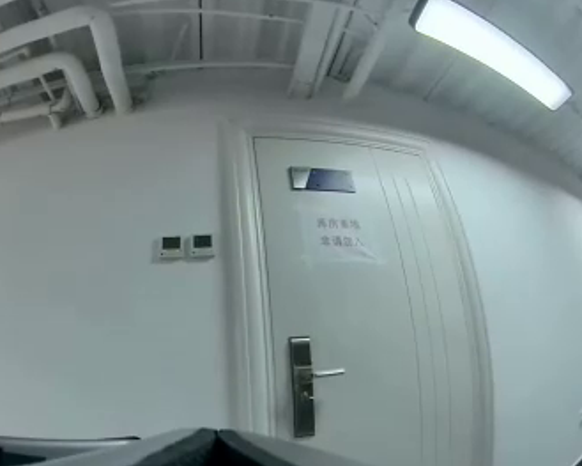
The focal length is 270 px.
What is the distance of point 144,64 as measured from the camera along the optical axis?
1.113 m

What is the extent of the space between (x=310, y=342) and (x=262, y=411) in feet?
0.902

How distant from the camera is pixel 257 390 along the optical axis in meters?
0.714

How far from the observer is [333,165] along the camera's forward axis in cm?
120.1

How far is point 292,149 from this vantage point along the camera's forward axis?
1180 millimetres

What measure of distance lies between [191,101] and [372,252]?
102.9cm

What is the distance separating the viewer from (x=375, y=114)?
4.778ft

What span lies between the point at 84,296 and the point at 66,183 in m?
0.500

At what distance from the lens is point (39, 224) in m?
0.739

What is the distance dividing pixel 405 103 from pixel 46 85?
6.141 ft

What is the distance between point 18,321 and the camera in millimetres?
569

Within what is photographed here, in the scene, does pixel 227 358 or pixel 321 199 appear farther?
pixel 321 199

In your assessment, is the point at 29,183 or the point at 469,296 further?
the point at 469,296

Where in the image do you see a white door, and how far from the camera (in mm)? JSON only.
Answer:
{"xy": [368, 316], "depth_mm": 944}

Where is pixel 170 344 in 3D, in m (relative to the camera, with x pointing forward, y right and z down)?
(0.705, -0.364, 0.337)

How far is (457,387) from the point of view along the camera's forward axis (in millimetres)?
929

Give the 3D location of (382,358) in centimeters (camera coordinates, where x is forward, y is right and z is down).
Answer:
(89.1, 34.8, 43.0)
